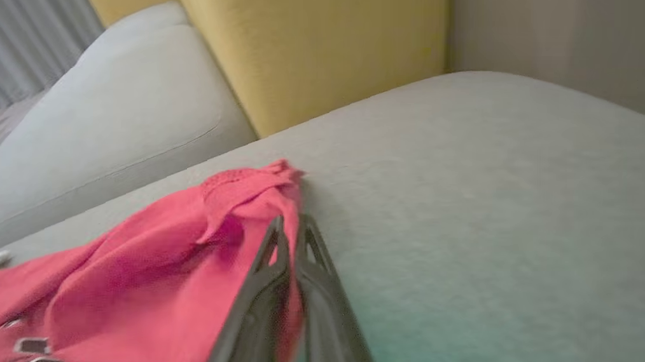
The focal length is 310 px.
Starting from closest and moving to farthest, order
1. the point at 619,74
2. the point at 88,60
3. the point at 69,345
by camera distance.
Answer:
the point at 69,345, the point at 619,74, the point at 88,60

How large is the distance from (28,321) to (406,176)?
262 millimetres

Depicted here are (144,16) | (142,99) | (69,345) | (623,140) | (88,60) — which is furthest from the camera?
(144,16)

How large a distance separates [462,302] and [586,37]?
0.37 m

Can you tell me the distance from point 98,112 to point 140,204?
15.42 inches

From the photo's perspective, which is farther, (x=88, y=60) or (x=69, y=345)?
(x=88, y=60)

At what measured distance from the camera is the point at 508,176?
0.22 metres

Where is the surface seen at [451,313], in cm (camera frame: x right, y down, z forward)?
(6.1, 6.3, 15.0)

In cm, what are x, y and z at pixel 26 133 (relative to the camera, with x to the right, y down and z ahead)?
(-60.4, -10.1, 57.3)

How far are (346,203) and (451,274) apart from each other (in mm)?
80

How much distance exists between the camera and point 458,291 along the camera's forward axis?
158 millimetres

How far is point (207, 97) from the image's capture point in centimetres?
55.7

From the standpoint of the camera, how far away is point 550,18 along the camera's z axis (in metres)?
0.37

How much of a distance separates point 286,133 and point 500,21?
311 millimetres

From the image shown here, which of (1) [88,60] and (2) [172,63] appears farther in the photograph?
(1) [88,60]

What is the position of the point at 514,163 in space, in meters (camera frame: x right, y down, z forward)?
(0.129, -0.011, 0.225)

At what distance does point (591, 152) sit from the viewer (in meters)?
0.22

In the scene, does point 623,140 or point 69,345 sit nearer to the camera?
point 69,345

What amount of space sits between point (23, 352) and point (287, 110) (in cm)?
37.8

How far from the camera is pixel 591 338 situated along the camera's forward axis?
0.13 m

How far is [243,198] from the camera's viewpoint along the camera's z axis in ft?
0.53

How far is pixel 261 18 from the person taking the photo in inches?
14.54

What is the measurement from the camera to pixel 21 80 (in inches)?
107.92
